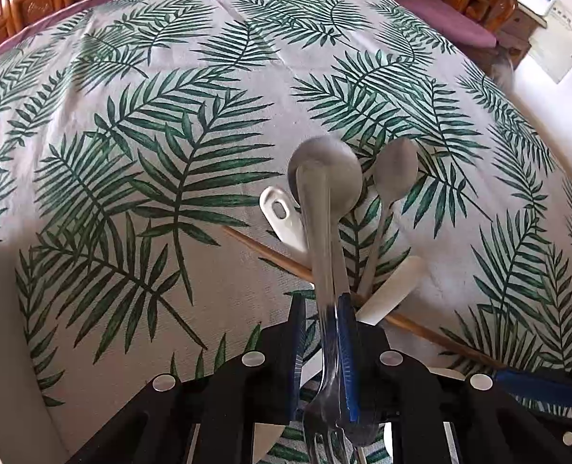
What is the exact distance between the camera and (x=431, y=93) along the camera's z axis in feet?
0.77

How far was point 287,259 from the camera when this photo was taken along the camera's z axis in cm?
14.8

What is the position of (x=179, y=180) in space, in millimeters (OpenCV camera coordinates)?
(-63, -30, 162)

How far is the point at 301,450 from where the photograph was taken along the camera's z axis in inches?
4.24

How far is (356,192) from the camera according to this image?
165 mm

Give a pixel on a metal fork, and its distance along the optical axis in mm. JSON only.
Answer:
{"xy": [325, 267], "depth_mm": 142}

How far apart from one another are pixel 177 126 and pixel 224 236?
0.09 metres

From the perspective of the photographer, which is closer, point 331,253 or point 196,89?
point 331,253

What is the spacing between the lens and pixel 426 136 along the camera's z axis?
206 mm

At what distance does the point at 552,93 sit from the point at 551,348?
1.65 m

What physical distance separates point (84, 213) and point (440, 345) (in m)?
0.22

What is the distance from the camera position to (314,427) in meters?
0.11

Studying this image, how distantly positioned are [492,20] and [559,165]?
38.53 inches

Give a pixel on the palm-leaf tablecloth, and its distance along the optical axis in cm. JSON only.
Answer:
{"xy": [156, 172], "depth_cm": 16.3}

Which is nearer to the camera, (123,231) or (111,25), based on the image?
(123,231)

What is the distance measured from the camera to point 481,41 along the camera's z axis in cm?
66.6

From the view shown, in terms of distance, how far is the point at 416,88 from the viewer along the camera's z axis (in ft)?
0.77

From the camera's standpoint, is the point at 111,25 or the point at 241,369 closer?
the point at 241,369

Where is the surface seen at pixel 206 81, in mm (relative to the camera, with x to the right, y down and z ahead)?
(-66, -117, 203)
